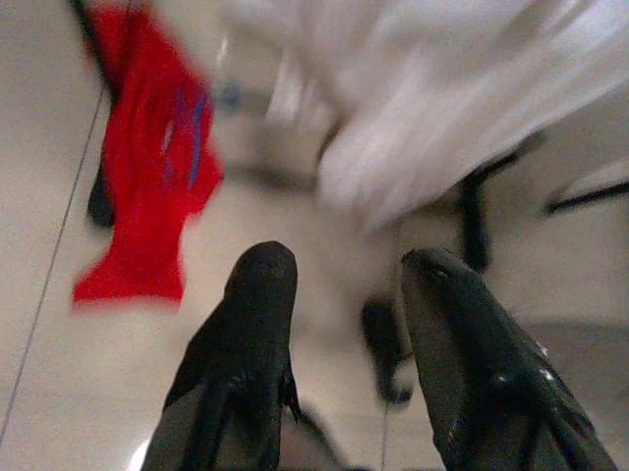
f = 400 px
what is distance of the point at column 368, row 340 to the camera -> Measured from the camera, the point at column 368, row 340 is 69.7 centimeters away.
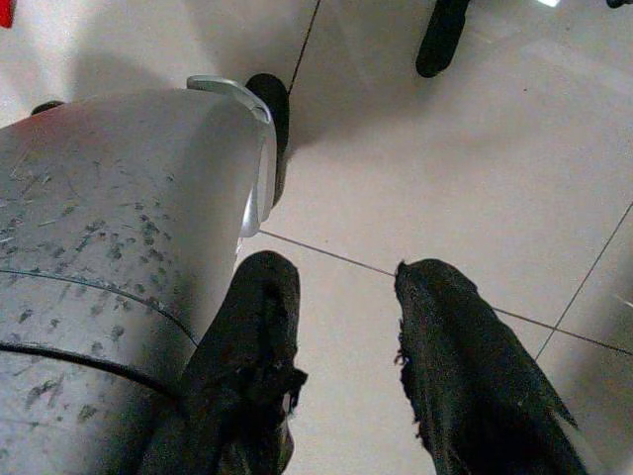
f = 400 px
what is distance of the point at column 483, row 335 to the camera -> Measured from the camera, the point at column 483, row 335 is 6.8 centimeters away.
